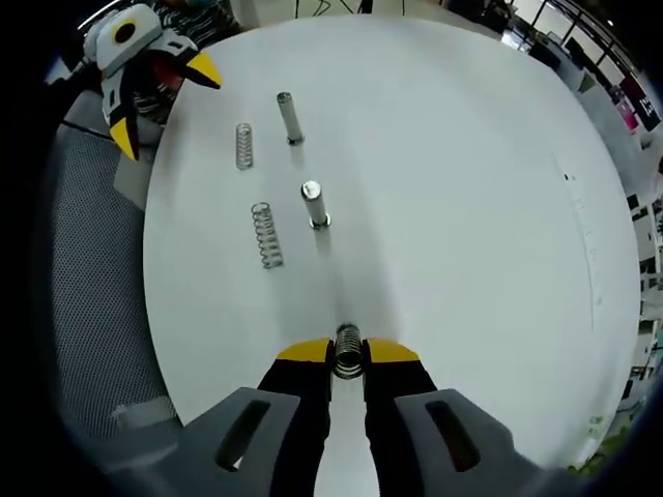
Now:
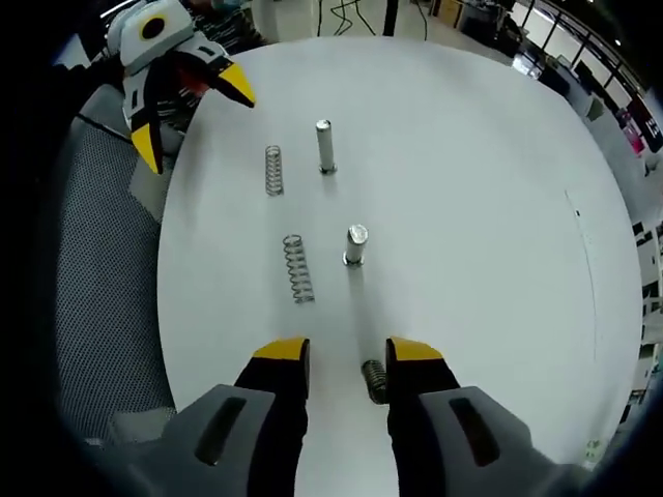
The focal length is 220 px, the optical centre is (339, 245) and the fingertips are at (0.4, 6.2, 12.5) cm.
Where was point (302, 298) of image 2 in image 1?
[270, 263]
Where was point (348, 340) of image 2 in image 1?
[320, 303]
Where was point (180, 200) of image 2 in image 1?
[162, 186]
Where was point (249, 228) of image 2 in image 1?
[221, 202]
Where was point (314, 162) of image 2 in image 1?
[282, 134]
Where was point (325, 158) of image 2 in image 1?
[291, 129]
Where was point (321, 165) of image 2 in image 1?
[288, 136]
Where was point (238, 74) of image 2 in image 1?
[206, 60]
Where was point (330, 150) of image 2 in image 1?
[295, 120]
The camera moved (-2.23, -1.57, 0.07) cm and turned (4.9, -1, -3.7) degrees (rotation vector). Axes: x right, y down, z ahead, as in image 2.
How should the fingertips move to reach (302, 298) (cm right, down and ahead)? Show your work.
Match in image 1: (270, 263)
Lens distortion: small
With the camera's turn undone = (270, 263) rotated by (-4.9, 1, 3.7) degrees = (272, 278)
Parallax in x = 272 - 302 = -30 px
Pixels from centre = 272 - 339 = -67 px
Depth = (focal length * move right - pixels from centre * move ahead) / parallax = (220 * (-2.23) - (-67) * 0.07) / (-30) = (-490.6 - (-4.69)) / (-30) = -485.91 / (-30) = 16.2 cm
Right of the camera ~ -2.9 cm
Down from the camera ~ 4.0 cm
Offset = (right, down, depth) - fingertips = (-2.9, 4.0, 16.2) - (0.4, 6.2, 12.5) = (-3.3, -2.2, 3.7) cm
Between the fingers? no
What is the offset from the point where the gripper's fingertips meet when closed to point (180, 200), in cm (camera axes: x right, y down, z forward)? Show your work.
Match in image 1: (162, 186)
Lens distortion: too large to triangulate
Depth by eye ~ 20.0 cm
Right of the camera ~ -18.3 cm
Down from the camera ~ -5.2 cm
Offset = (right, down, depth) - fingertips = (-18.3, -5.2, 20.0) - (0.4, 6.2, 12.5) = (-18.7, -11.4, 7.5) cm
Between the fingers? no
